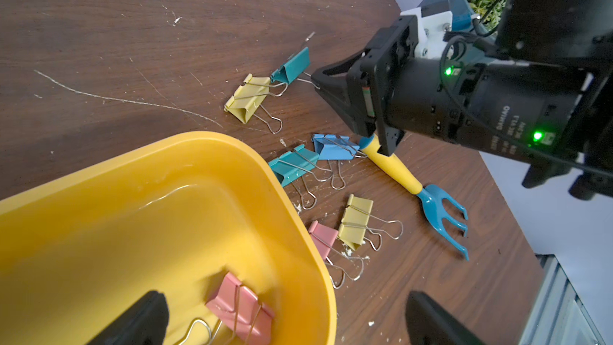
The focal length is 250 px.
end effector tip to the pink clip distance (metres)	0.11
